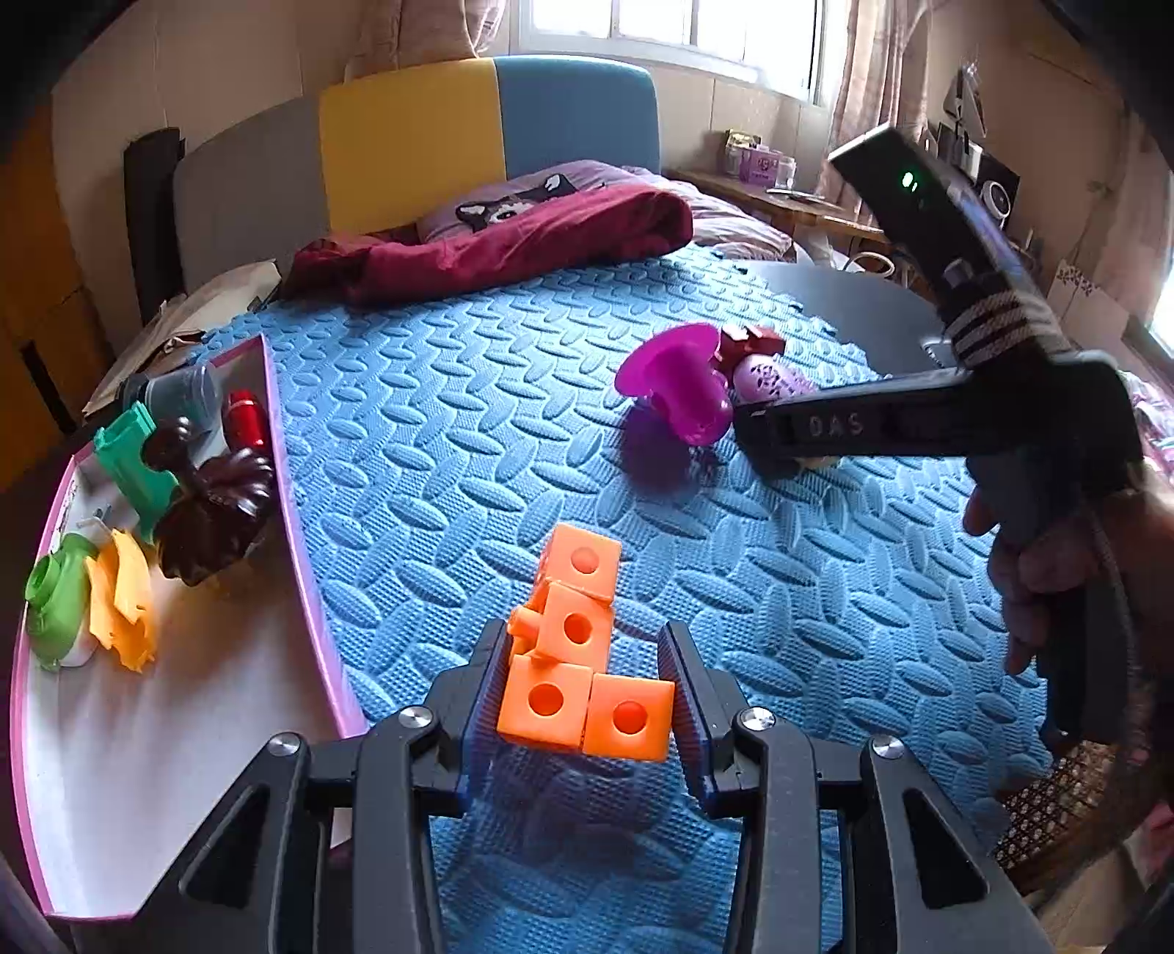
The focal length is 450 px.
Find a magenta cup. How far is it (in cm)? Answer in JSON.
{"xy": [670, 372], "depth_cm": 19.1}
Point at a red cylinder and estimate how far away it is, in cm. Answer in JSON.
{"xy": [246, 422], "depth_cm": 17.5}
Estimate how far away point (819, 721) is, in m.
0.12
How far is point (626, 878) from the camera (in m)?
0.09
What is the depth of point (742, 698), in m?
0.08
